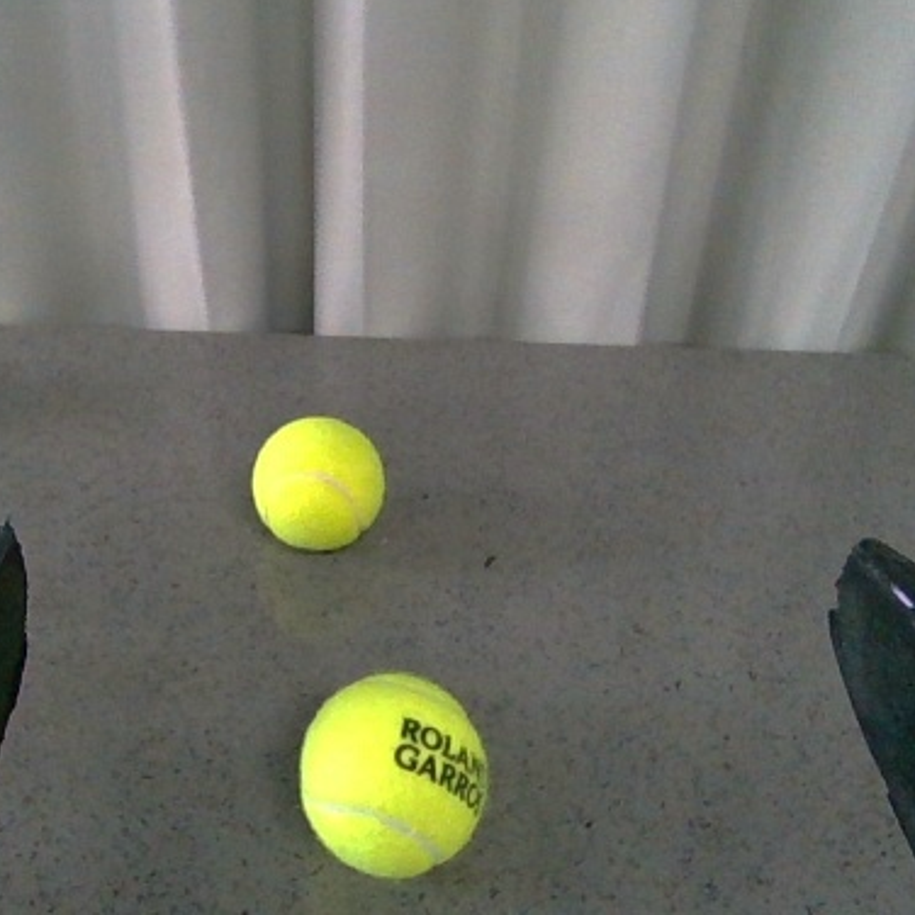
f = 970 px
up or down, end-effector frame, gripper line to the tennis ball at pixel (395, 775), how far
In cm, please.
22.4 down
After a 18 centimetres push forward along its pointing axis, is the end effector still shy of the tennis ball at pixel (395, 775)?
No
